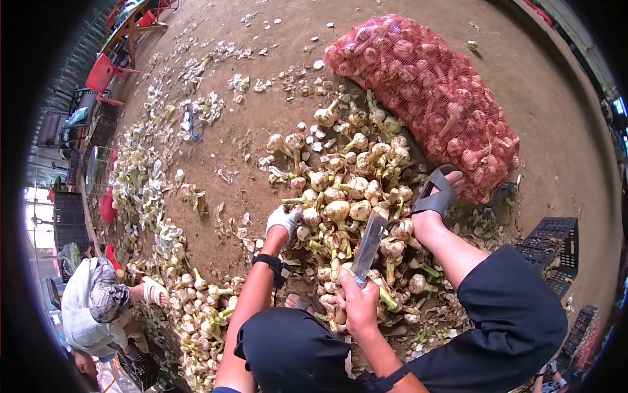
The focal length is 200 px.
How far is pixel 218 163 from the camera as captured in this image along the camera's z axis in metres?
0.687

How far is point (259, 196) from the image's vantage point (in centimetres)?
66.2

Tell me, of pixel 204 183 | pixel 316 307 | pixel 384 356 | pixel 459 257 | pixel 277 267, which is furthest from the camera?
pixel 204 183

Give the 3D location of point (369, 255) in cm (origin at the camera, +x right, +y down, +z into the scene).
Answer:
(6.7, 9.6, 35.6)

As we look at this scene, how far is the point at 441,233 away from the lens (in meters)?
0.448

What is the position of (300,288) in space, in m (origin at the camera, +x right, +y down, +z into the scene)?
(-0.109, 0.290, 0.633)

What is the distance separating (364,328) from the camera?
29.6 cm

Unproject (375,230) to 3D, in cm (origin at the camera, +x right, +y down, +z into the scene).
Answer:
(7.7, 5.1, 35.9)

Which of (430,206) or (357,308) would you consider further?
(430,206)

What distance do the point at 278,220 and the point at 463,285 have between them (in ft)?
1.541

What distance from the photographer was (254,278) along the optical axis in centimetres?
38.0

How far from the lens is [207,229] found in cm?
68.1

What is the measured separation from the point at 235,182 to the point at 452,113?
0.732 m

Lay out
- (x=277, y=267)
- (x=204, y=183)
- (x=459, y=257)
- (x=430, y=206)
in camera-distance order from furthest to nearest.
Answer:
(x=204, y=183) > (x=430, y=206) > (x=277, y=267) > (x=459, y=257)

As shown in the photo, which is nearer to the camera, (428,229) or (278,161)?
(428,229)

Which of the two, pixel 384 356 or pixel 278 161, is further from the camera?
pixel 278 161

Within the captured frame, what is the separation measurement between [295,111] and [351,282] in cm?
58.9

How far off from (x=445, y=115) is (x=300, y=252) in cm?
59.9

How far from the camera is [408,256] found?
56.6 centimetres

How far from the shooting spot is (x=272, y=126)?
2.191ft

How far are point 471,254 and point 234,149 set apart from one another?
2.621 ft

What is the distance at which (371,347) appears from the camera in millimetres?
278

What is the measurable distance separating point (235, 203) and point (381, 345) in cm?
63.1
